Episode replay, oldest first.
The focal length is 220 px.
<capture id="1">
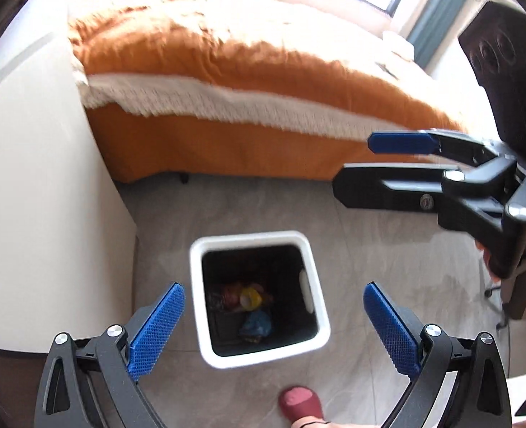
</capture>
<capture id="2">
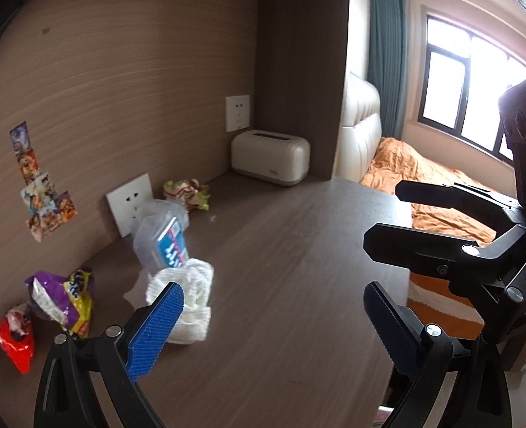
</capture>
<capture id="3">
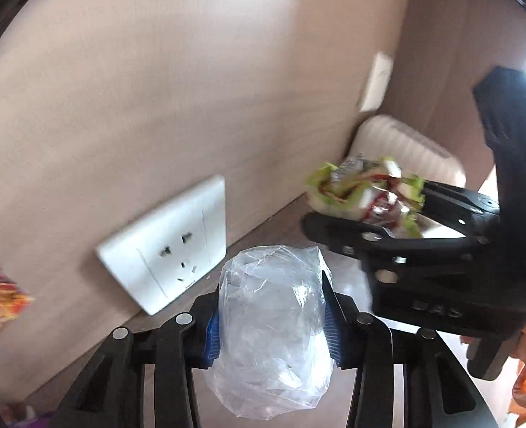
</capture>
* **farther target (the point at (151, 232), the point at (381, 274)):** the point at (151, 232)
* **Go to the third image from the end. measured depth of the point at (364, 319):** 62.9 cm
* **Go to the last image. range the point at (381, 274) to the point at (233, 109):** 10.5 cm
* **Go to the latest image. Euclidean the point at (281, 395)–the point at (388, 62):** 35.3 cm
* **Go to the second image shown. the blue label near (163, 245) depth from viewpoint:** 21.4 cm
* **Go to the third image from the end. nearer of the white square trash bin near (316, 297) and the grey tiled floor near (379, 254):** the white square trash bin
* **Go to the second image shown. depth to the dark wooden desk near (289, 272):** 28.4 cm
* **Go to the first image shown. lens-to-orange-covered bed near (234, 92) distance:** 40.1 cm
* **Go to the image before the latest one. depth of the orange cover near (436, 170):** 149.2 cm
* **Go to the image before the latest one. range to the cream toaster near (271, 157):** 45.8 cm
